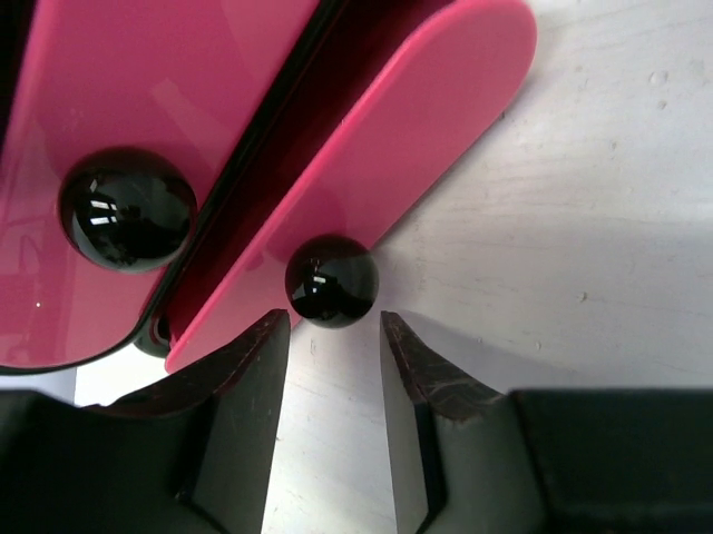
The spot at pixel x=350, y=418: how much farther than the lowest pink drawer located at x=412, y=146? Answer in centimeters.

5.4 cm

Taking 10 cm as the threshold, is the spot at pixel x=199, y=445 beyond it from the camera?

No

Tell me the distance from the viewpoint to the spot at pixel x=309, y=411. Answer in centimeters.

19.5 cm

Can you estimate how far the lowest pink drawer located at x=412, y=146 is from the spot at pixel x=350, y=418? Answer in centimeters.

11.1 cm

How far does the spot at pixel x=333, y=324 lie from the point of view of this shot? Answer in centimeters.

13.8 cm

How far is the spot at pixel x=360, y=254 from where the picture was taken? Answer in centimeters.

13.4 cm

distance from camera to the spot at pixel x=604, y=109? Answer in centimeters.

12.1 cm

